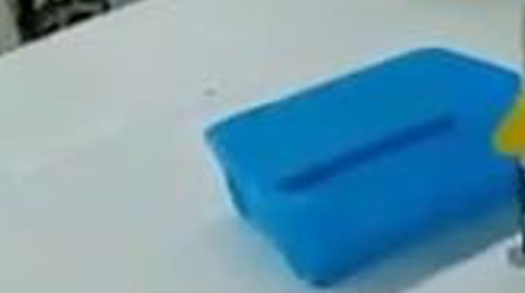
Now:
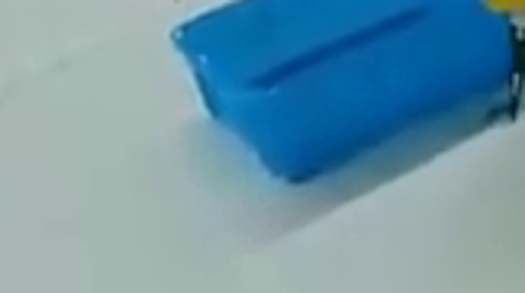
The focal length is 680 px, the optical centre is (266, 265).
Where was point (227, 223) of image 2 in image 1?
out of view
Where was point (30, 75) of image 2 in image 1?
[61, 157]
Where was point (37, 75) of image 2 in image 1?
[68, 158]
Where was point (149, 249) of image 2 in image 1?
out of view
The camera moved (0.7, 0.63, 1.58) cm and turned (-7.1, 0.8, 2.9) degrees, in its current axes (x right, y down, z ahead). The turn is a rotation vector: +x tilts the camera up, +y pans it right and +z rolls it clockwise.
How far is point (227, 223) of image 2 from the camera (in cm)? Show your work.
In image 1: out of view, so can't triangulate
Depth ≈ 30.5 cm
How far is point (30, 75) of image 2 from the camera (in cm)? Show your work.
In image 1: (61, 157)
Lens distortion: too large to triangulate
Depth ≈ 52.3 cm
